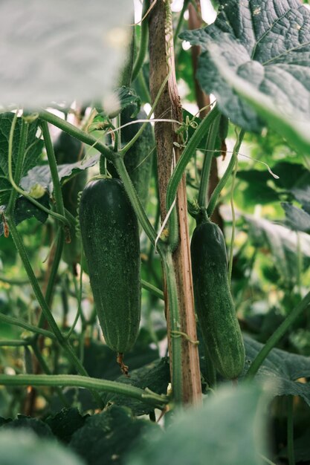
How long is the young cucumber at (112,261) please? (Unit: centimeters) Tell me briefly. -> At its longest, the young cucumber at (112,261) measures roughly 15.1 centimeters.
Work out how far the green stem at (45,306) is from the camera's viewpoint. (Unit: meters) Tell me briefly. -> The camera sees the green stem at (45,306) at a depth of 0.642 meters.
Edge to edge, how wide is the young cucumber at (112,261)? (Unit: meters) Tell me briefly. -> The breadth of the young cucumber at (112,261) is about 0.041 meters.
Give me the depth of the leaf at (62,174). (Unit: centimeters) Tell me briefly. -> From the viewpoint of this photo, the leaf at (62,174) is 71.4 centimeters away.
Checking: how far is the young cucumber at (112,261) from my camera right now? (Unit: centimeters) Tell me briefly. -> The range from the camera to the young cucumber at (112,261) is 58.7 centimeters.
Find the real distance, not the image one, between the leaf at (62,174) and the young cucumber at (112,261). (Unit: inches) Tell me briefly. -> The distance separating the leaf at (62,174) and the young cucumber at (112,261) is roughly 6.2 inches.
